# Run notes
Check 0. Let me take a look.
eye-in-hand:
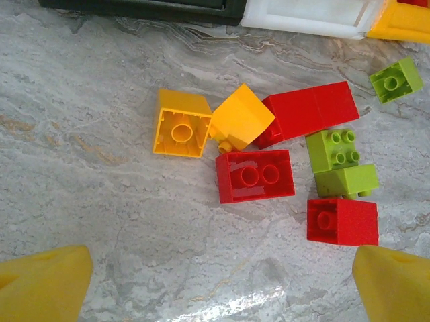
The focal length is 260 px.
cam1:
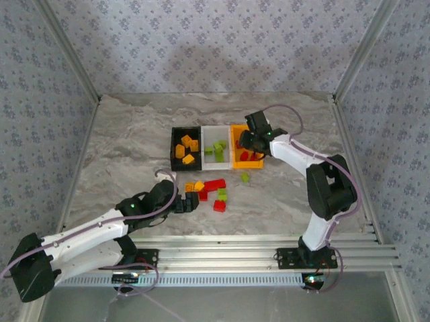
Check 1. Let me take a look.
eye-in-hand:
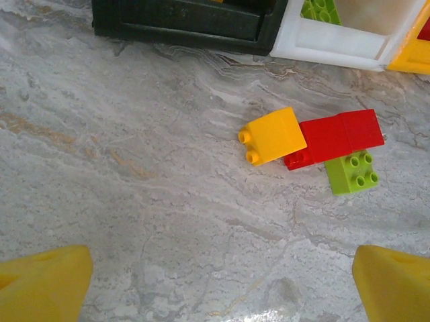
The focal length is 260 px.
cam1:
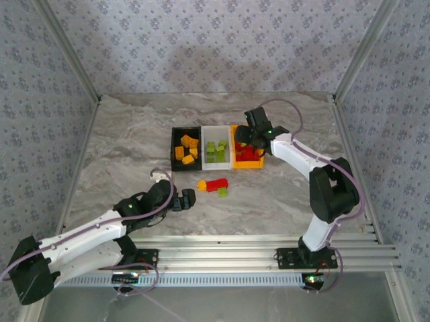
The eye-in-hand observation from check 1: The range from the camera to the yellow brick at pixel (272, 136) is 17.9 centimeters.
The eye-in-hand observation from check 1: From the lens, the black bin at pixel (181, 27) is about 16.7 centimeters away.
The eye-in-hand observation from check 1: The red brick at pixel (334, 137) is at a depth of 19.7 centimeters.
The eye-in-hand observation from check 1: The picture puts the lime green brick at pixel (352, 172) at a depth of 21.2 centimeters.
